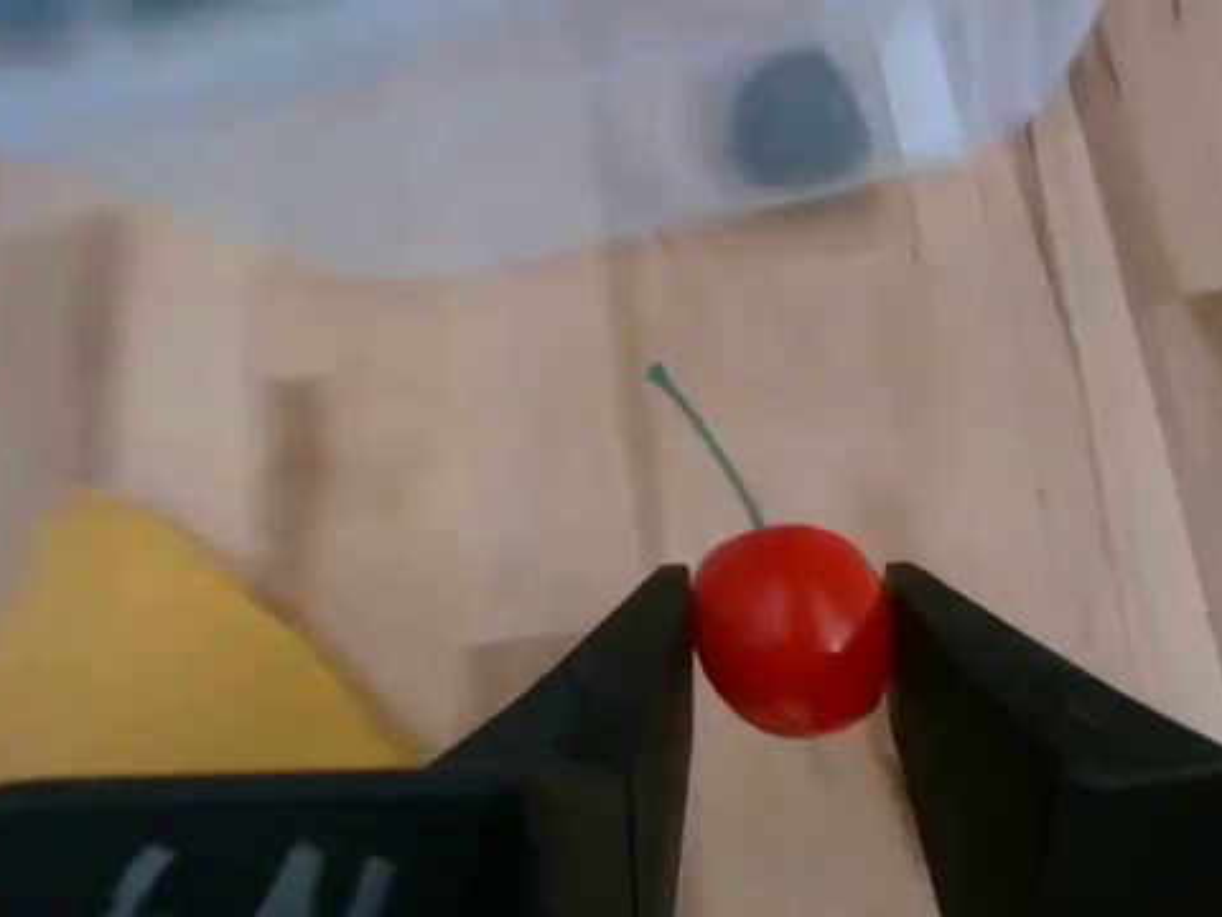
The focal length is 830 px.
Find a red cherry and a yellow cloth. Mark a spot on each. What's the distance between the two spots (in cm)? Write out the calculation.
Red cherry: pixel (790, 610), depth ≈ 9.2 cm
Yellow cloth: pixel (133, 673), depth ≈ 16.9 cm
Difference in the image plane ≈ 13.2 cm
Depth difference = 16.9 - 9.2 = 7.7 cm
Straight-line distance = √(difference in the image plane² + depth difference²) = √(13.2² + 7.7²) = 15.3 cm
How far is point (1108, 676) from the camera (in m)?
0.135
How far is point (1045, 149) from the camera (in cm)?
15.7
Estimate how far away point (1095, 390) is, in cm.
14.5
